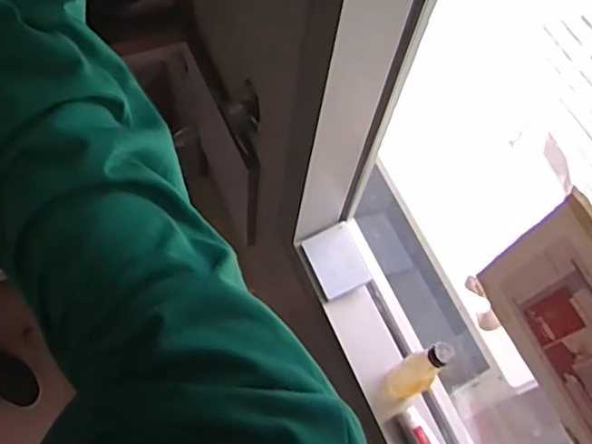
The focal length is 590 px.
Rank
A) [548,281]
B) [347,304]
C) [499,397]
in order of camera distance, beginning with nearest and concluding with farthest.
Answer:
[548,281] < [347,304] < [499,397]

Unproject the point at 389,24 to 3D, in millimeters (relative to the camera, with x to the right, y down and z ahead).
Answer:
(101, -214, 640)

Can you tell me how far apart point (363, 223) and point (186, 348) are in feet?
3.05

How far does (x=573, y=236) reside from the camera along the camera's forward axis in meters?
0.53

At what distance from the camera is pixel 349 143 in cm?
84.7

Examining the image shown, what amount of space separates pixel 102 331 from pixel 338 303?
2.623 ft

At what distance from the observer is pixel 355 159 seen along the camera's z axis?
2.916ft

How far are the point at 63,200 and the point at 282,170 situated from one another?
76.1cm

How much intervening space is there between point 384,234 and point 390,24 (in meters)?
0.53

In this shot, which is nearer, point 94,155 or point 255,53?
point 94,155

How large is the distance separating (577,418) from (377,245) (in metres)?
0.56

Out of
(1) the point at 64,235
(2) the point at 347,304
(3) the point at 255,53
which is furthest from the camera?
(2) the point at 347,304

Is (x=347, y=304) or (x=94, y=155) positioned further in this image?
(x=347, y=304)

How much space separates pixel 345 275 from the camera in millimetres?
1024

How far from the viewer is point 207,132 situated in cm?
149.3

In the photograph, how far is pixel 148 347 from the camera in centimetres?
22.3

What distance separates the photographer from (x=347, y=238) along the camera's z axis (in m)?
1.04

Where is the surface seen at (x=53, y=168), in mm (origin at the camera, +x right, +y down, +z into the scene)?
(-96, -21, 232)

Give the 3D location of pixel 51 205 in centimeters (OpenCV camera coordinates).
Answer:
(-9.8, -0.7, 23.5)

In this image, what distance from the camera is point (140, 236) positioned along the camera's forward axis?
247mm

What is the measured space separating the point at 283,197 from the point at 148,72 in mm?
863

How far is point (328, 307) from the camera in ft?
3.33
